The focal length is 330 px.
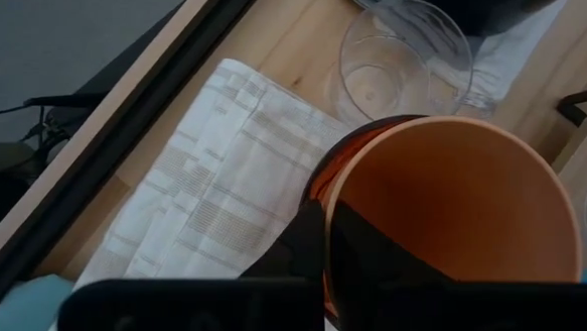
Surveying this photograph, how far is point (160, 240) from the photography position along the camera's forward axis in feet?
0.669

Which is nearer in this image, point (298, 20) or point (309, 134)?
point (309, 134)

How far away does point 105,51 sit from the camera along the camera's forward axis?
1054 millimetres

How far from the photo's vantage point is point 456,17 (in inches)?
9.02

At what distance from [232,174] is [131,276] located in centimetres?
9.0

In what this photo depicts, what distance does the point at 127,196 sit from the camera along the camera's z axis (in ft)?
0.801

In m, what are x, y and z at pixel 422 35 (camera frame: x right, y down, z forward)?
(0.094, -0.095, 0.235)

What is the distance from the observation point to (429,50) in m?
0.240

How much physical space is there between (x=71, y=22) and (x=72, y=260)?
1113 millimetres

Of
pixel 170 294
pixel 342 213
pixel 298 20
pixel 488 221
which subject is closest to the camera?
pixel 170 294

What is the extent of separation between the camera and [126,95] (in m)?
0.228

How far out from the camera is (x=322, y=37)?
9.88 inches

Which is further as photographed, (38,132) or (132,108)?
(38,132)

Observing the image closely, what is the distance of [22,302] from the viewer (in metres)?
0.211

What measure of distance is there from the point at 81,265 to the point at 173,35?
18.0 centimetres

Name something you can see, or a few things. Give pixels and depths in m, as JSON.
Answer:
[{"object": "white checked cloth", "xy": [216, 180], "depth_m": 0.207}]

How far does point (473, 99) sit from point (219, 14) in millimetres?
204

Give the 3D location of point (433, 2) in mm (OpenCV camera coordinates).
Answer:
(100, -116, 228)
